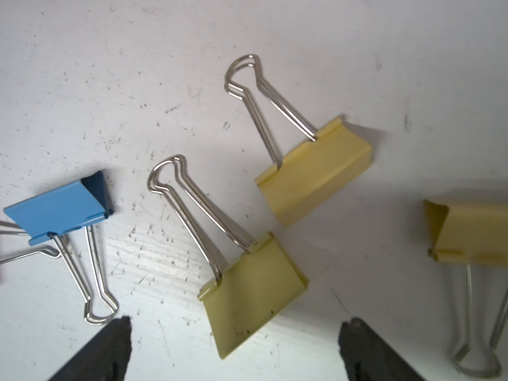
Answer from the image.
Q1. Horizontally speaking, is the yellow clip near (307, 175) right of the tool tip? Yes or no?
A1. yes

Q2. Horizontally speaking, is the blue clip near (72, 206) right of the tool tip? Yes or no?
A2. no

Q3. From where this photo was taken, how far away is the yellow clip near (307, 175) in centimetres? Round it. Say it as you would aloud.
A3. twelve centimetres

Q4. Distance the end effector must still advance to draw even with the blue clip near (72, 206) in centimetres? Round it. Say it as you would aloud.
A4. six centimetres

